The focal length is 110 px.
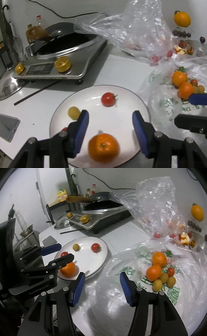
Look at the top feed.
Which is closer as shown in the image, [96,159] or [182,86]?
[96,159]

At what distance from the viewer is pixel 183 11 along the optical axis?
41.9 centimetres

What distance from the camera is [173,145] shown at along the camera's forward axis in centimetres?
6.2

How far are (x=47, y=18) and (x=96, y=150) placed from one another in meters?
0.809

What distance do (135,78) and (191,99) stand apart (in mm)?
186

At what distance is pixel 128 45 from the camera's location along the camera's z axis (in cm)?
38.2

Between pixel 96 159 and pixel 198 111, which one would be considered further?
pixel 198 111

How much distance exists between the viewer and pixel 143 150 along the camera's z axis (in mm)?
71

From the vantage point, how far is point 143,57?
0.366 metres

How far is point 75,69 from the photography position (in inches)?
9.77

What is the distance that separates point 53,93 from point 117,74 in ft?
0.666

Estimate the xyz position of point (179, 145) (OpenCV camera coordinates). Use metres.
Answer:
(0.058, 0.048, 0.059)

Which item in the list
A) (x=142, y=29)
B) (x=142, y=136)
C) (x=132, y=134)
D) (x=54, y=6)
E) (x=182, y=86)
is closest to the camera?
(x=142, y=136)

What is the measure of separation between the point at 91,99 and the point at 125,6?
561 mm

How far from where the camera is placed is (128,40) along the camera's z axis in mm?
381

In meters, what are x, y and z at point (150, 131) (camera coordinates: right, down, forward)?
(0.039, 0.040, 0.079)

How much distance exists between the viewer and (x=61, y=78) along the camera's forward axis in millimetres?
252

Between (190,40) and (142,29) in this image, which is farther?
(190,40)

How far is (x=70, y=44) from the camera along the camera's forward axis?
345mm

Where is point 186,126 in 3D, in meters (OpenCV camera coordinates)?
(0.090, 0.047, 0.087)

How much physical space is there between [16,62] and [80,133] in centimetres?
105.4

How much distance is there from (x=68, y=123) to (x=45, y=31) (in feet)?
0.796

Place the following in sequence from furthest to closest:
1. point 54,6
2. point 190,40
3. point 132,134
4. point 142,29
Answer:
point 54,6, point 190,40, point 142,29, point 132,134
